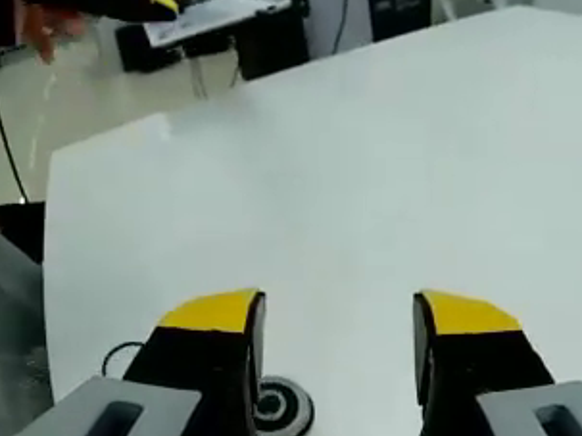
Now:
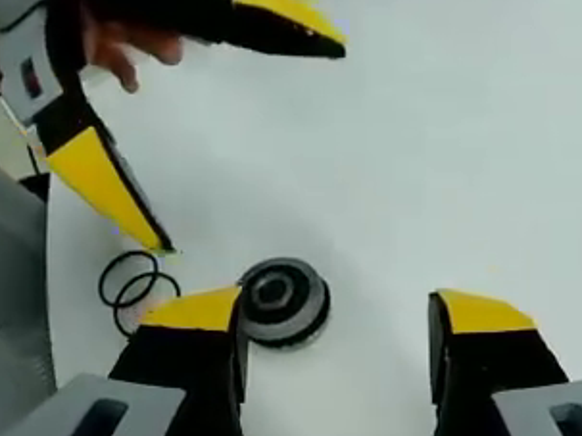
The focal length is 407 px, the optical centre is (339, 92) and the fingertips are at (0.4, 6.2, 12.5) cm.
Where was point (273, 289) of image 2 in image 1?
[270, 403]
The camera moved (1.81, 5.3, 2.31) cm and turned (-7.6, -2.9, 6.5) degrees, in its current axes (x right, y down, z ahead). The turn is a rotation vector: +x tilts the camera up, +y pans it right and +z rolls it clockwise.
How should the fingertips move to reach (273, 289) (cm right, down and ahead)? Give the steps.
Same point in image 1: (270, 403)
Lens distortion: large, but it has little effect on this depth
Without the rotation = (270, 403) rotated by (7.6, 2.9, -6.5) degrees = (325, 328)
Disparity in x = 325 − 273 = 52 px
Pixels from centre = 325 − 339 = -14 px
Depth = (focal length × move right − pixels from centre × move ahead) ÷ disparity = (407 × 1.81 − (-14) × 2.31) ÷ 52 = (736.67 − (-32.34)) ÷ 52 = 769.01 ÷ 52 = 14.8 cm
Right of the camera ≈ -2.6 cm
Down from the camera ≈ 7.9 cm
From the fingertips = (right, down, depth) − fingertips = (-2.6, 7.9, 14.8) − (0.4, 6.2, 12.5) = (-3.0, 1.7, 2.3) cm
If I closed now, would that point be between the fingertips? no
